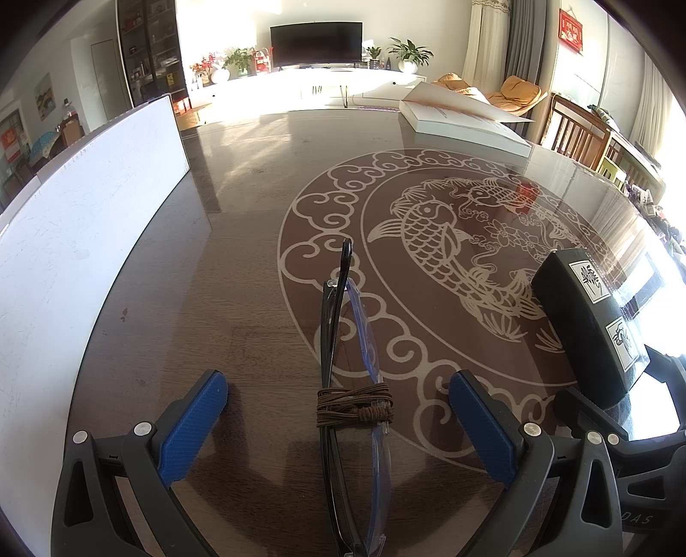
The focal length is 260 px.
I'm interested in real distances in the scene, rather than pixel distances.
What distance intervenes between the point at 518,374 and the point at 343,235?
0.134m

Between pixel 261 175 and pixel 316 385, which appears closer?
pixel 316 385

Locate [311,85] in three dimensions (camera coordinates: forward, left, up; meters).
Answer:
(1.878, 0.233, 1.967)

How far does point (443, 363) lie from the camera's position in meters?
0.116

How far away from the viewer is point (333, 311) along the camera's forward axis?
12.8 centimetres

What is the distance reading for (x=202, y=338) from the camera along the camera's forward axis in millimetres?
124

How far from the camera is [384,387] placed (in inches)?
3.98

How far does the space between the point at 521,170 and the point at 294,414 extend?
38.0cm

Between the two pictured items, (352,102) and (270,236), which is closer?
(270,236)

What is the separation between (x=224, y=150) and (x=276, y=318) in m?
0.269

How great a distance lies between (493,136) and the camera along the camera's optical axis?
0.288 m

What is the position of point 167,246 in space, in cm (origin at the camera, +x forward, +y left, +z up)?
(16.8, 12.8, 3.8)

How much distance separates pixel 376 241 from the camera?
16.4cm

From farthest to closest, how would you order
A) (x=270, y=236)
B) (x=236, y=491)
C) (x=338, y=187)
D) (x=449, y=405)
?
1. (x=338, y=187)
2. (x=270, y=236)
3. (x=449, y=405)
4. (x=236, y=491)

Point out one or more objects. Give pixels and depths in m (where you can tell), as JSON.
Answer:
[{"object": "brown cord", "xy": [353, 405]}, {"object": "tabletop", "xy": [240, 239], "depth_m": 0.168}, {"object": "glasses", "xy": [350, 377]}]

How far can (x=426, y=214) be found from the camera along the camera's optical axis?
184mm

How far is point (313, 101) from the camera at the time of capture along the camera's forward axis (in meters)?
2.009

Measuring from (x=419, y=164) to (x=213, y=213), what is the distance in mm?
202
